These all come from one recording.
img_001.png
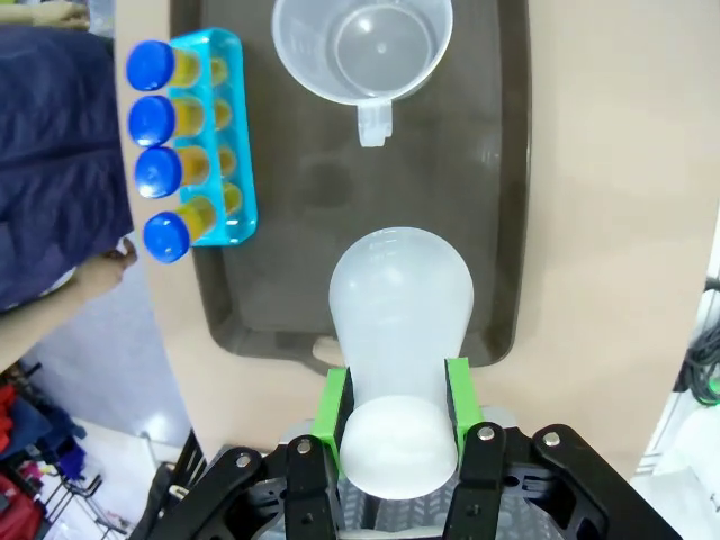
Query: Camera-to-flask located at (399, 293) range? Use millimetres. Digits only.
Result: 183
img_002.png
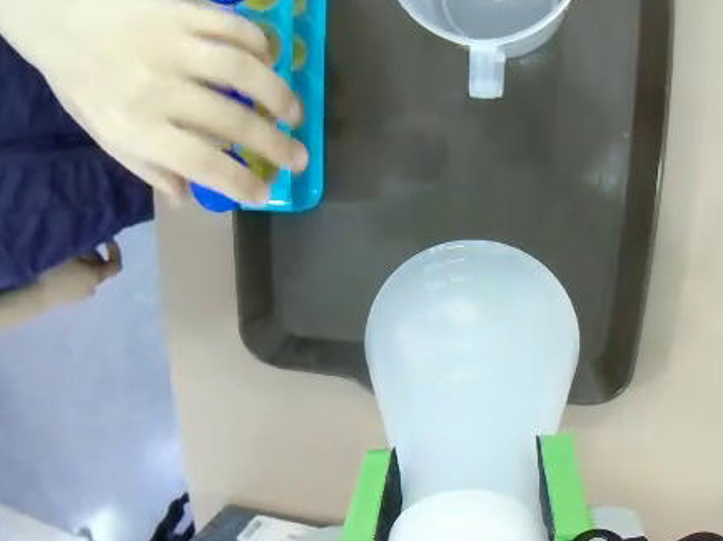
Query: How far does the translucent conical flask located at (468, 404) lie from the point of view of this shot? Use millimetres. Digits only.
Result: 153
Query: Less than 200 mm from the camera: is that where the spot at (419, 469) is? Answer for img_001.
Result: yes
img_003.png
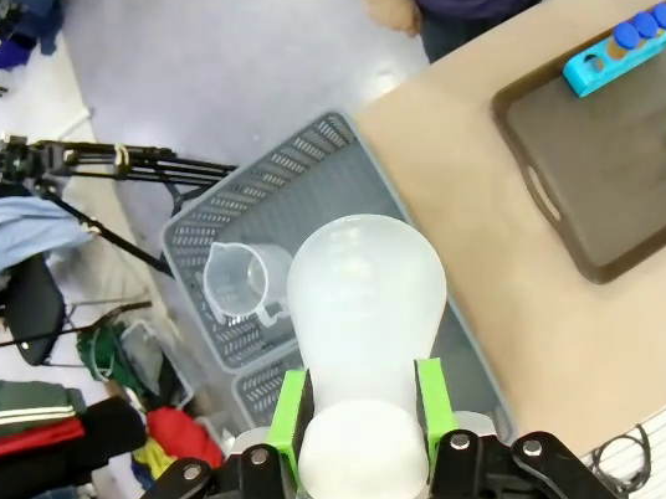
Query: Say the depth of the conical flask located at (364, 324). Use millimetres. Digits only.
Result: 163
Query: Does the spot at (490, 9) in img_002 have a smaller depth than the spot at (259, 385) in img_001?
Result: yes
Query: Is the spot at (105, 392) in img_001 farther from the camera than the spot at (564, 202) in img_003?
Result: yes
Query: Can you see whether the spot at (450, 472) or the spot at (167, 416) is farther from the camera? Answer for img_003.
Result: spot at (167, 416)
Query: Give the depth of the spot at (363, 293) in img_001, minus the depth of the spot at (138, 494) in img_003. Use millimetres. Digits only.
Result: -1775
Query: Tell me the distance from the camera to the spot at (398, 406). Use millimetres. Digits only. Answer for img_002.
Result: 167
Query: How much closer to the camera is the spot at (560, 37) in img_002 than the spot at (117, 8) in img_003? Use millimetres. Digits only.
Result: 1589
